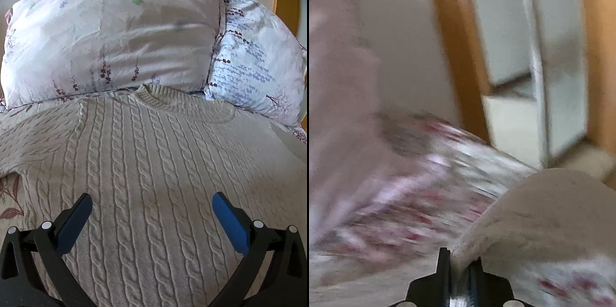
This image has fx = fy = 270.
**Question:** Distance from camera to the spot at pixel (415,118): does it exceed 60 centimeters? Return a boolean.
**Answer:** False

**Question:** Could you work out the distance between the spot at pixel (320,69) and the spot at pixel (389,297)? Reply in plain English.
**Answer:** In the real scene, the spot at pixel (320,69) and the spot at pixel (389,297) are separated by 21.0 centimeters, point to point.

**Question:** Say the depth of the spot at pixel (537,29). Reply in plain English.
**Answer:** The distance between the lens and the spot at pixel (537,29) is 82.9 centimeters.

